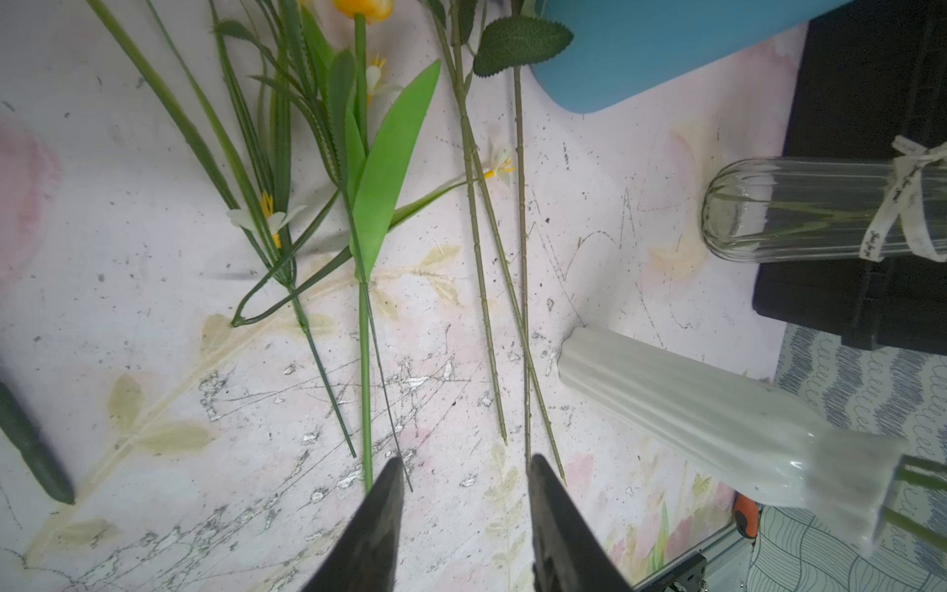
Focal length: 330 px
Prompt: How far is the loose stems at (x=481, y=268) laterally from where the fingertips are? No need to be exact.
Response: Right 1 cm.

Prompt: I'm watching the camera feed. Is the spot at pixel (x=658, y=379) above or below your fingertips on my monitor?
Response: Above.

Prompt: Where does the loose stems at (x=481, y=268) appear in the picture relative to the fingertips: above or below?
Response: Above.

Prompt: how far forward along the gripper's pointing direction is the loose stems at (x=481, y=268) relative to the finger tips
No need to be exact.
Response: 15 cm.

